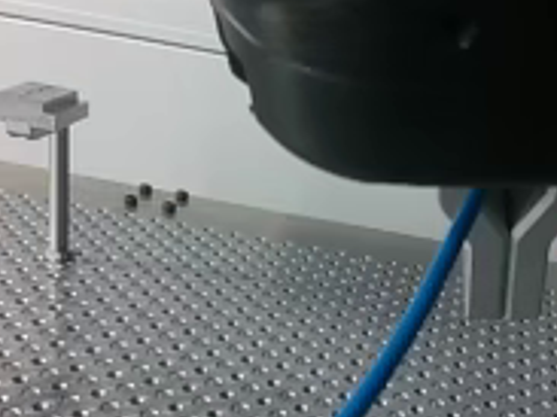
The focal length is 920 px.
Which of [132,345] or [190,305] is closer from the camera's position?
[132,345]

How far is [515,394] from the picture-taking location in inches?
20.35

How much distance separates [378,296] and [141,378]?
0.188 m

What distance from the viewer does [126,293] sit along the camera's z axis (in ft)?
1.957

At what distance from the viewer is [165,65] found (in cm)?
123.6

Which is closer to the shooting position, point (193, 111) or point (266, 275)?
point (266, 275)

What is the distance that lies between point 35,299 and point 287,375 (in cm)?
16.3

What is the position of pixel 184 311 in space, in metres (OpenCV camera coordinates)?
(-0.057, 0.064, 0.579)

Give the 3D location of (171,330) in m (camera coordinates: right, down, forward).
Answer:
(-0.062, 0.072, 0.555)

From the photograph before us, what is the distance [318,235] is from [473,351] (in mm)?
197

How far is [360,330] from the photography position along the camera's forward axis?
0.576 meters

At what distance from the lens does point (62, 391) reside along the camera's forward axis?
0.485 metres

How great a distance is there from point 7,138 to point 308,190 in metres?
0.411

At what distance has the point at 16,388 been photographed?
48.6 cm

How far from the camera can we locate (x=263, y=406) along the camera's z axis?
0.490 metres

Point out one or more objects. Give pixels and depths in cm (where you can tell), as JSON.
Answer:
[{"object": "flat-topped post", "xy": [56, 178], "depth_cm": 61.5}, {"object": "blue cable", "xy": [385, 375]}]

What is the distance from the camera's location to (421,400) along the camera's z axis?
502mm
